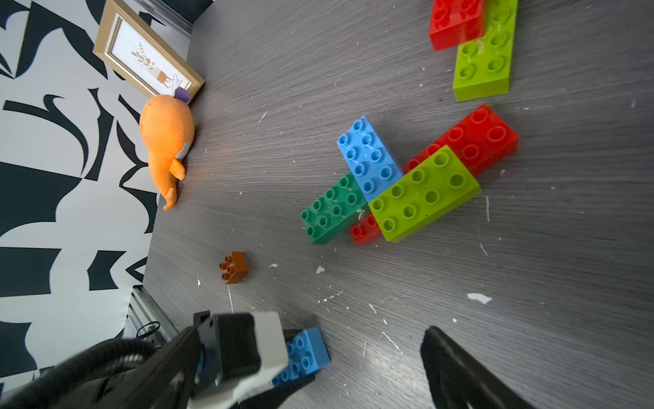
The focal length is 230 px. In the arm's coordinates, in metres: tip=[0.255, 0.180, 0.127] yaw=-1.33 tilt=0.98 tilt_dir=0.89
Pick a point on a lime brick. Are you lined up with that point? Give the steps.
Lime brick: at (439, 185)
Going straight down, the gripper lands at: (416, 306)
Offset right in the image ≈ 0.036 m
Offset up in the image ≈ 0.075 m
Image right, in the arm's axes = (cos(yaw), sin(yaw)) = (cos(-1.33), sin(-1.33)) = (0.238, -0.971)
Image up, in the arm's axes = (-sin(yaw), cos(yaw)) = (0.971, 0.238)
Move = offset right × image right + offset up × image up = 0.036 × (0.238, -0.971) + 0.075 × (0.971, 0.238) = (0.081, -0.017) m
Goal = tip + move = (0.255, 0.180) + (0.081, -0.017) = (0.336, 0.163) m
Length of the move = √(0.081² + (-0.017)²) = 0.083 m
Lined up (within 0.02 m)? 0.083 ≥ 0.02, so no
